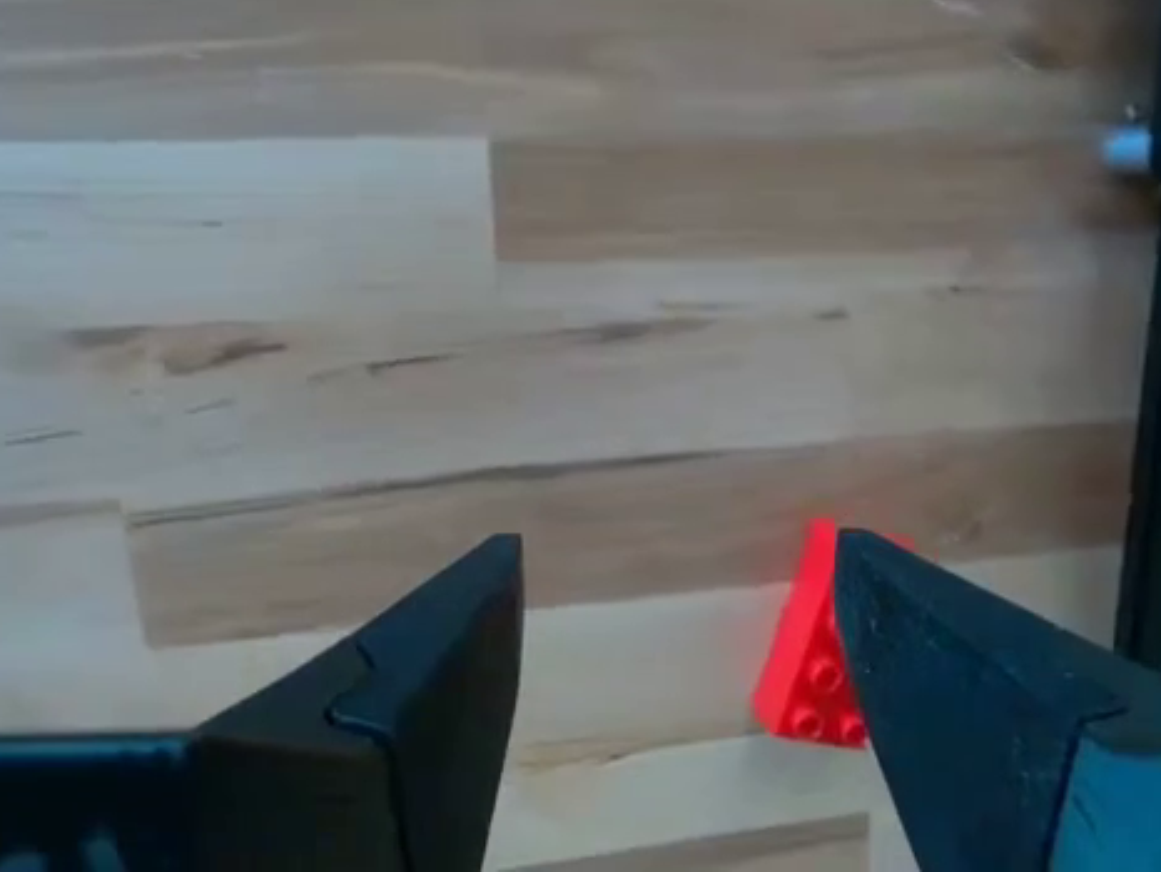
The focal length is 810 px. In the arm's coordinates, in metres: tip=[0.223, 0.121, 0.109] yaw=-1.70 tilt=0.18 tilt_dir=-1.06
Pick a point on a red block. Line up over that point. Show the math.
Red block: at (803, 701)
Going straight down, the gripper lands at: (586, 380)
Gap right in the image ≈ 0.063 m
Gap up in the image ≈ -0.098 m
Image right, in the arm's axes = (cos(yaw), sin(yaw)) = (cos(-1.70), sin(-1.70)) = (-0.129, -0.992)
Image up, in the arm's axes = (-sin(yaw), cos(yaw)) = (0.992, -0.129)
Move = gap right * image right + gap up * image up = 0.063 * (-0.129, -0.992) + (-0.098) * (0.992, -0.129) = (-0.105, -0.050) m
Goal = tip + move = (0.223, 0.121) + (-0.105, -0.050) = (0.118, 0.071) m
Distance to move = sqrt((-0.105)^2 + (-0.050)^2) = 0.116 m
Lined up to begin with (within 0.02 m)? 0.116 >= 0.02, so no
